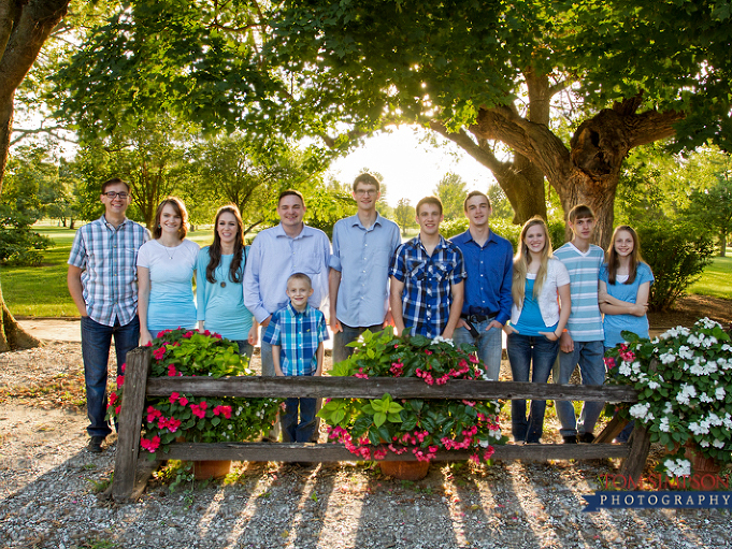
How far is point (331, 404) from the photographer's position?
145 inches

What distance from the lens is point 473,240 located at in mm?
4359

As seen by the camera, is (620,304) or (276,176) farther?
(276,176)

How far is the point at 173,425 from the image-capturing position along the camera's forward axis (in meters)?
3.63

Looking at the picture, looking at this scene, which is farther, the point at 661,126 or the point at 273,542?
the point at 661,126

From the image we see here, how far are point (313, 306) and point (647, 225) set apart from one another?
353 inches

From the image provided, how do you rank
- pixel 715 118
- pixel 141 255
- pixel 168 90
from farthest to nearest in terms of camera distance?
pixel 168 90 → pixel 715 118 → pixel 141 255

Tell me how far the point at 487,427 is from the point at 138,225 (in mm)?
3285

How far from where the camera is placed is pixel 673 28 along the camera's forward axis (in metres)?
5.04

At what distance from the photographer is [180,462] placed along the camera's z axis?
415 centimetres

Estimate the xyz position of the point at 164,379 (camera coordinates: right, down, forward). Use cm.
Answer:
(-139, 73, 363)

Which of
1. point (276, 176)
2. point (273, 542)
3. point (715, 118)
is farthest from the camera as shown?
point (276, 176)

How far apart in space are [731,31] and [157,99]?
21.8 ft

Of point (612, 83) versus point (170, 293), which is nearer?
point (170, 293)

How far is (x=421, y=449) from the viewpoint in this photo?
3600 mm

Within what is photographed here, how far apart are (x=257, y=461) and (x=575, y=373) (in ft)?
16.6

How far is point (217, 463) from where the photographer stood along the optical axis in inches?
154

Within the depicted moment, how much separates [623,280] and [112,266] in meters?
4.34

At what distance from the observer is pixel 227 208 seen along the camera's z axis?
14.4 ft

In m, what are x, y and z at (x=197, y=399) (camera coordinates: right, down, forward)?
(-1.19, 0.88, 3.73)

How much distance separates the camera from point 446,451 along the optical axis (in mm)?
3694

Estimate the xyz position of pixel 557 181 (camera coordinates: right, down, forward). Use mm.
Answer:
(3300, -1611, 9017)

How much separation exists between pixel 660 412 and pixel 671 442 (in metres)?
0.20
